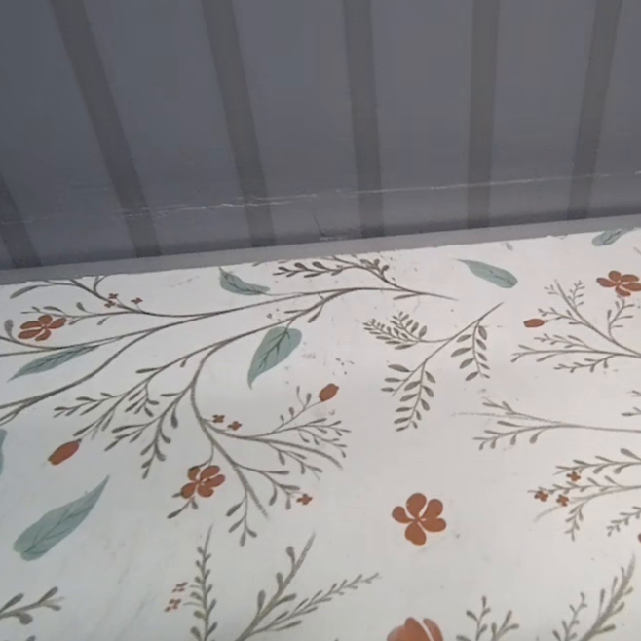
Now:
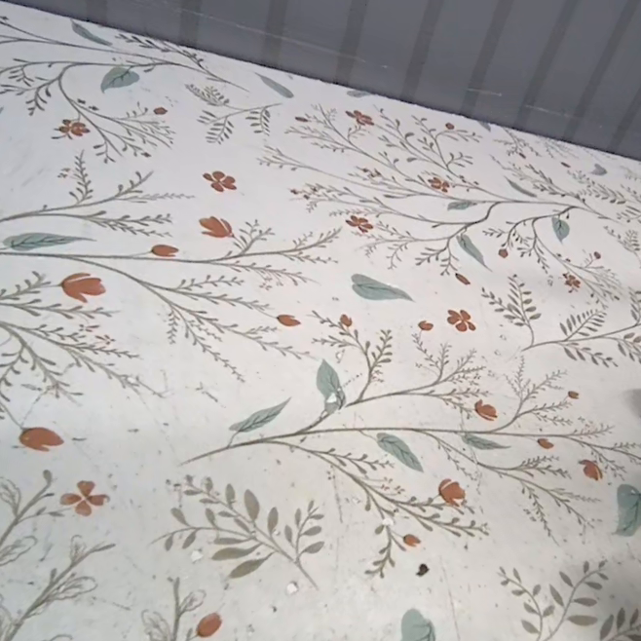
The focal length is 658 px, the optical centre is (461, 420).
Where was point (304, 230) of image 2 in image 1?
[570, 593]
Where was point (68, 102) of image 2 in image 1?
[200, 428]
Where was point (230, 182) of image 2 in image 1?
[435, 514]
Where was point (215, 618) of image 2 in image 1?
out of view
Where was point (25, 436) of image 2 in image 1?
out of view
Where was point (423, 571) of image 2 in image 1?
out of view
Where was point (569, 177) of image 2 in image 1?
out of view
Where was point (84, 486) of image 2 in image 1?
out of view
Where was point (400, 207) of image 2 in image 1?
out of view
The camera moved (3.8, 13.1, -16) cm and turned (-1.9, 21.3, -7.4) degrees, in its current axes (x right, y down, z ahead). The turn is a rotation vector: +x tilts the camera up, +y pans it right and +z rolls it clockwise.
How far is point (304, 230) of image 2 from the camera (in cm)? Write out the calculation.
Match in image 1: (570, 593)
Lens distortion: small, but non-square pixels can throw off triangulation
Depth by eye ≈ 34.3 cm
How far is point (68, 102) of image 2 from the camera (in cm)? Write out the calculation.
Match in image 1: (200, 428)
Lens distortion: small, but non-square pixels can throw off triangulation
Depth by eye ≈ 33.7 cm
